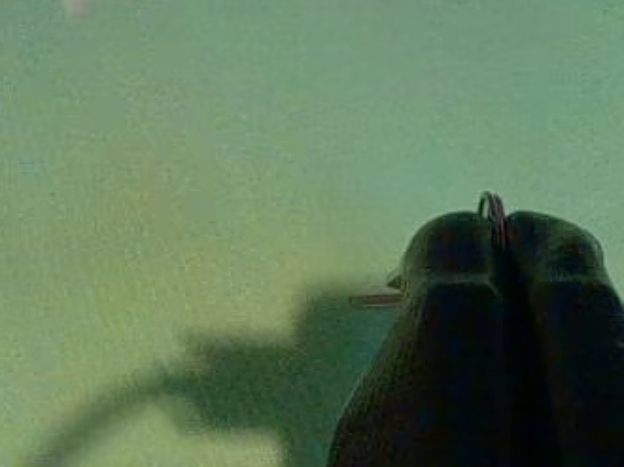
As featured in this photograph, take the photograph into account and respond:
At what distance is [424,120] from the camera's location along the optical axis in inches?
8.58

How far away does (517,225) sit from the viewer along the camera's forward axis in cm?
9.7

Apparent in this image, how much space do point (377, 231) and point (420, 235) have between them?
0.335ft

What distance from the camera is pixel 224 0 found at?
0.25m

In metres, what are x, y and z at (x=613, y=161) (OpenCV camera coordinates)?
(0.083, -0.020, 0.204)

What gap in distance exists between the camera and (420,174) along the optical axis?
209 millimetres

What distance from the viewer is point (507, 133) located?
0.21 m

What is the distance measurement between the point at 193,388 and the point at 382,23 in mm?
124

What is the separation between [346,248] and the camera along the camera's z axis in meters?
0.20

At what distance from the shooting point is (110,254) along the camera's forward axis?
0.21m

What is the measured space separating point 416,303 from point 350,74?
0.16 metres

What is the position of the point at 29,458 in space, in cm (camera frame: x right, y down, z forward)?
(-6.1, 4.9, 18.4)

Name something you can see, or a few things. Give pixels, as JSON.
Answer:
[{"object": "thin wire key ring", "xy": [490, 203]}]

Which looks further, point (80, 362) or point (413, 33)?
point (413, 33)

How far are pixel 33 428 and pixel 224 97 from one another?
100mm

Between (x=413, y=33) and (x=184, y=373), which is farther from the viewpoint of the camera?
(x=413, y=33)

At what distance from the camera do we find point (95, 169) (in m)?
0.22
